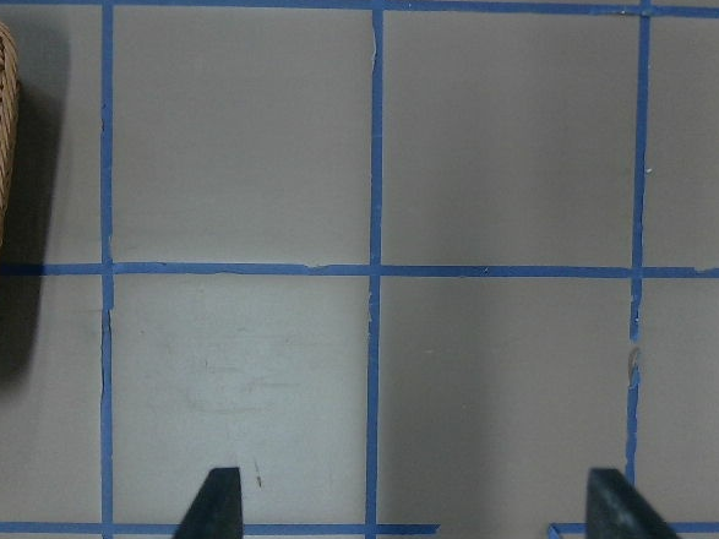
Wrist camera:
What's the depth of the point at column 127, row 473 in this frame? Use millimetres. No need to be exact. 513 millimeters
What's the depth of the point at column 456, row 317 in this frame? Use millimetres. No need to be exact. 516 millimeters
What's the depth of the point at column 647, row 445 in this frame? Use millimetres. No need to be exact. 521 millimeters
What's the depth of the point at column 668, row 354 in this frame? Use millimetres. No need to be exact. 520 millimeters
